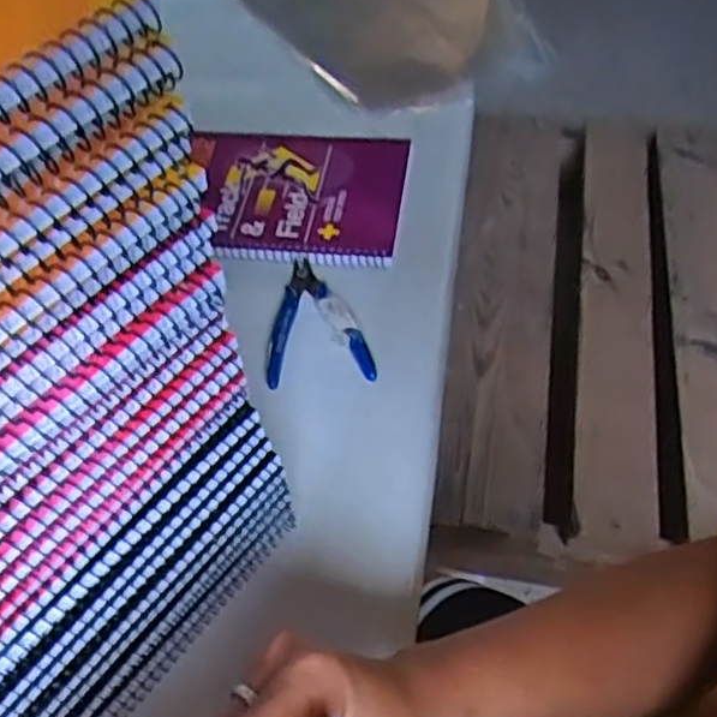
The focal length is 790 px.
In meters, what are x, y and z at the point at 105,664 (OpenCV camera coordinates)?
(-0.116, 0.140, 0.343)

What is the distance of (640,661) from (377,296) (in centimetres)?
30.3

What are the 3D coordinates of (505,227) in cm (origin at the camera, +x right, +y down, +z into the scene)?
(27.8, -24.8, 156.0)

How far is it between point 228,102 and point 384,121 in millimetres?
192

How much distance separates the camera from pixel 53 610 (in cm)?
30.7

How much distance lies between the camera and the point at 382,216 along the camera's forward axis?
60.7 cm

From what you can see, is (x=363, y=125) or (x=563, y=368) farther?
(x=563, y=368)

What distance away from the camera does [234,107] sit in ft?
2.643

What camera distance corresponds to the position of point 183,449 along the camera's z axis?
339 mm

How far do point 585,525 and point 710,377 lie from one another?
37.9cm

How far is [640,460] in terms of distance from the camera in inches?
48.07

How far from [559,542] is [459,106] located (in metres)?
0.719

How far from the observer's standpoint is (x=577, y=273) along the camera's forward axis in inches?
58.42

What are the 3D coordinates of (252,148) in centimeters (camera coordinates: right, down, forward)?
(-9.0, -17.6, 67.3)

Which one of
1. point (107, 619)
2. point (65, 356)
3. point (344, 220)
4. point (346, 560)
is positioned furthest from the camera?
point (344, 220)

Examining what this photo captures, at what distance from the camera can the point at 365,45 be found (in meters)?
0.920

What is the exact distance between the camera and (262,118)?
0.800 metres

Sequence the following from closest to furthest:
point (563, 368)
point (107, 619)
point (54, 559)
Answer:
point (54, 559) < point (107, 619) < point (563, 368)

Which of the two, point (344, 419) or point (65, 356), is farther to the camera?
point (344, 419)

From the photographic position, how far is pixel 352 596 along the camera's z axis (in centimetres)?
42.3

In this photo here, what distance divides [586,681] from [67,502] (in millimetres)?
228

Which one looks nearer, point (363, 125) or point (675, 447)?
point (363, 125)

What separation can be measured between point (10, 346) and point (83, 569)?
0.121 m
